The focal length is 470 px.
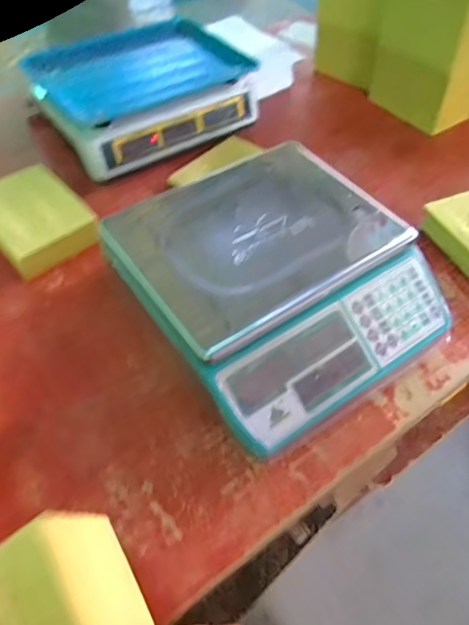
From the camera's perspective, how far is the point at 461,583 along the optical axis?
1222 mm

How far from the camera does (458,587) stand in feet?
3.99

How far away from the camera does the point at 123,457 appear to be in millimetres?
471

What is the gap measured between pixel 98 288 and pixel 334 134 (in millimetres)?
520

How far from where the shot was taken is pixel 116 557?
38.3 centimetres

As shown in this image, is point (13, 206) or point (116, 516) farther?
point (13, 206)

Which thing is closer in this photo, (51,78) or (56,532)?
(56,532)

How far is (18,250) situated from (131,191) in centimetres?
19.8

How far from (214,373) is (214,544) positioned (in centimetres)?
15.6

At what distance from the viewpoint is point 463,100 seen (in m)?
0.82

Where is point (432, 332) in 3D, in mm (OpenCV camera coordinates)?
(226, 23, 532)

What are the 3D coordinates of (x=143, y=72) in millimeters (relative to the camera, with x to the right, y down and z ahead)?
(-157, -414, 803)

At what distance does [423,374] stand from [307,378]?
156 millimetres

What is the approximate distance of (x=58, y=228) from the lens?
0.62 meters

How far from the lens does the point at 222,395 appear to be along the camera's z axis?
1.453 feet

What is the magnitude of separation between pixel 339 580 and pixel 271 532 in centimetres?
92.7

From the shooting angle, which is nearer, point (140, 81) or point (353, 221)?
point (353, 221)

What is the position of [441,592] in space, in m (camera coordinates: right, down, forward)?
(0.523, 0.708, 1.180)

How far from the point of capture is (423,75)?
2.595ft

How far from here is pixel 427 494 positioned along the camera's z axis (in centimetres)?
130.7

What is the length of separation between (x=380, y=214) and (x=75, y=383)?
15.66 inches

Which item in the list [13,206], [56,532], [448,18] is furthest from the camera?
[448,18]

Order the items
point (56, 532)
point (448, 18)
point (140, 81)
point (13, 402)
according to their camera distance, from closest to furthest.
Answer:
point (56, 532) → point (13, 402) → point (448, 18) → point (140, 81)
